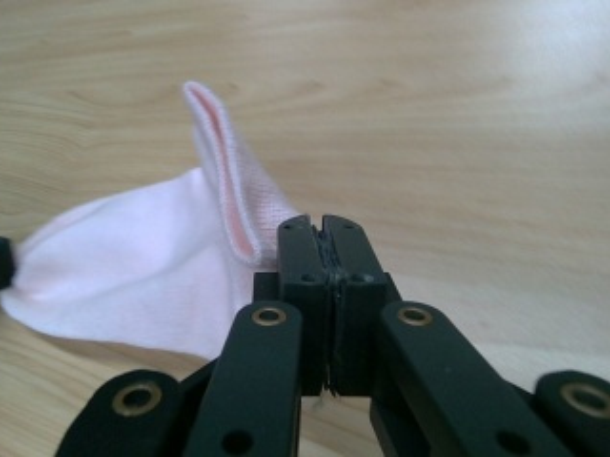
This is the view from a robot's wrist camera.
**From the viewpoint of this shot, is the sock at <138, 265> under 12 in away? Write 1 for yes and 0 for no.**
1

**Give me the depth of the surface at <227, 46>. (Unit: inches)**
~9.8 in

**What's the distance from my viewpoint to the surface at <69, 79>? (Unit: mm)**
~289 mm

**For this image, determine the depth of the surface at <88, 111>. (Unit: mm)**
~261 mm

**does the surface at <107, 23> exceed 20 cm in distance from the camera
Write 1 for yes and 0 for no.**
1

